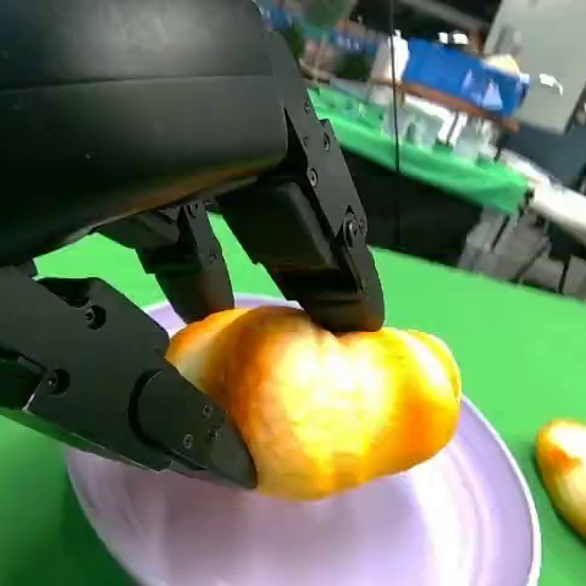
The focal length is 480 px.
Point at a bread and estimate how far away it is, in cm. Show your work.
Location: (327, 396)
Opposite edges: (291, 498), (323, 330)
Size in the image = sqrt((323 - 291)**2 + (498 - 330)**2) = 171 px
Real size ~ 4.7 cm
Depth = focal length * real size / size in the image = 480 * 4.7 / 171 = 13.2 cm
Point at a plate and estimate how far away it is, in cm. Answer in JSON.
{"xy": [474, 526], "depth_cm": 19.9}
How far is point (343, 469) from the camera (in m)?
0.130
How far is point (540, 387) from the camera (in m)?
0.344
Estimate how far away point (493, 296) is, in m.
0.505
